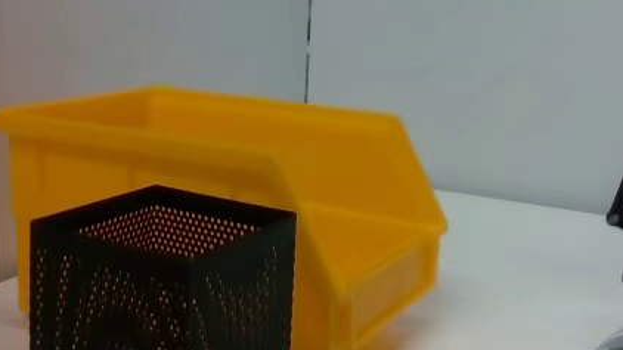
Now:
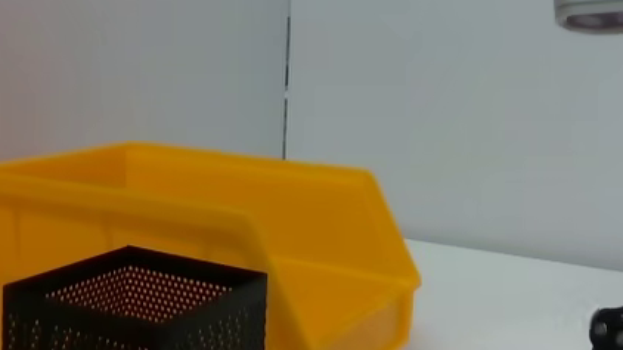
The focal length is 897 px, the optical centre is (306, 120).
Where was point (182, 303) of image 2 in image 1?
[209, 242]
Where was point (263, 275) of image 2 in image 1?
[292, 214]
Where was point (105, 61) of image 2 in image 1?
[127, 4]
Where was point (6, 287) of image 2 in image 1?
[33, 222]
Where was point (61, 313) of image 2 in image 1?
[89, 249]
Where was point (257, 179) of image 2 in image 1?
[282, 123]
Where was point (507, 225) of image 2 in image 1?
[532, 175]
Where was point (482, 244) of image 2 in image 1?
[506, 194]
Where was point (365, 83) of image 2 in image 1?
[389, 31]
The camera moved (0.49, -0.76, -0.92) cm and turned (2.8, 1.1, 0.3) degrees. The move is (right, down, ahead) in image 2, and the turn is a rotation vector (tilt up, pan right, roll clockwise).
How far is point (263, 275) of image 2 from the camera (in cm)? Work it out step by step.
Match in image 1: (292, 214)
Lens distortion: small
Without the rotation = (292, 214) rotated by (-2.8, -1.1, -0.3) degrees = (275, 259)
Shift in y = 259 − 275 = -16 px
Pixels from centre = 259 − 120 = 139 px
Depth = (focal length × move down − pixels from centre × move ahead) / shift = (897 × (-0.76) − 139 × (-0.92)) / (-16) = (-681.72 − (-127.88)) / (-16) = -553.84 / (-16) = 34.6 cm
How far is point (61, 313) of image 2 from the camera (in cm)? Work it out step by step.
Match in image 1: (89, 249)
Lens distortion: small
Without the rotation = (89, 249) rotated by (-2.8, -1.1, -0.3) degrees = (70, 296)
Shift in y = 296 − 313 = -17 px
Pixels from centre = 296 − 120 = 176 px
Depth = (focal length × move down − pixels from centre × move ahead) / shift = (897 × (-0.76) − 176 × (-0.92)) / (-17) = (-681.72 − (-161.92)) / (-17) = -519.8 / (-17) = 30.6 cm
